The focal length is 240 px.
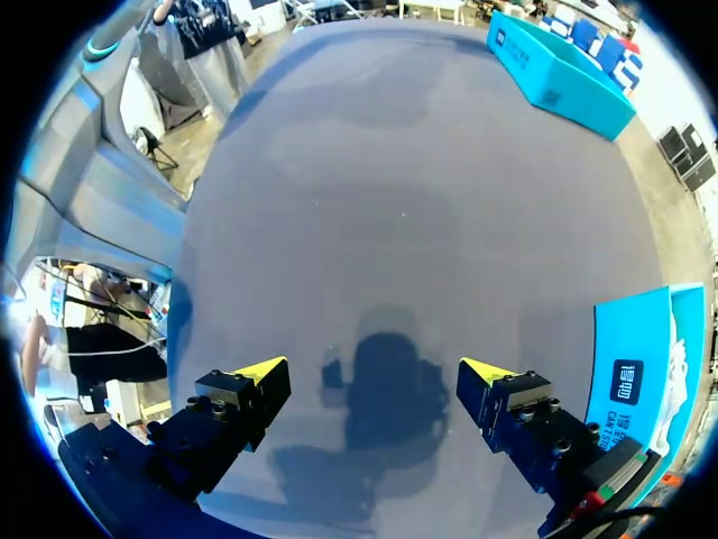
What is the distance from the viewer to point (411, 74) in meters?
0.340

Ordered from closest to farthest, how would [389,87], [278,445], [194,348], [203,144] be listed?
[278,445]
[194,348]
[389,87]
[203,144]

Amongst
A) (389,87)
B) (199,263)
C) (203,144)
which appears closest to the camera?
(199,263)

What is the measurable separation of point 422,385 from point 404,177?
0.814 feet

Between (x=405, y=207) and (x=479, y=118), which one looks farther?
(x=479, y=118)

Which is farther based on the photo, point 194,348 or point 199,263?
point 199,263

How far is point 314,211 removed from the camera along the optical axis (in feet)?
0.920

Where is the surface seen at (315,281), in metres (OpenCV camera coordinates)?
(-0.066, 0.006, 0.261)

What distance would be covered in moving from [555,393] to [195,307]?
19.77 inches

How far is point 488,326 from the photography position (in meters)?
0.236

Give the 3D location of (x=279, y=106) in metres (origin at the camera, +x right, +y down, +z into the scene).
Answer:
(-0.183, -0.328, 0.342)

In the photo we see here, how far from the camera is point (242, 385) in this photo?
69 mm

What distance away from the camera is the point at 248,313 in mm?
257

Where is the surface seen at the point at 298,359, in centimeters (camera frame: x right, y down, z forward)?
(-8.4, 9.3, 24.2)

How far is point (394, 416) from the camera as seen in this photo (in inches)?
8.77

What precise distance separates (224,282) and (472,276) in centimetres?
31.0

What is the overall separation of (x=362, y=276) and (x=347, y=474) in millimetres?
243

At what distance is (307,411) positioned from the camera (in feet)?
0.751

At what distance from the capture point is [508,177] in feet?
0.900

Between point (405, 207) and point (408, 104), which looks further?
point (408, 104)

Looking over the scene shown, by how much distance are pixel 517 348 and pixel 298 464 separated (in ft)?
0.981

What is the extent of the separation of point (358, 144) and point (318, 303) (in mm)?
227

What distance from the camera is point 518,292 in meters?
0.241
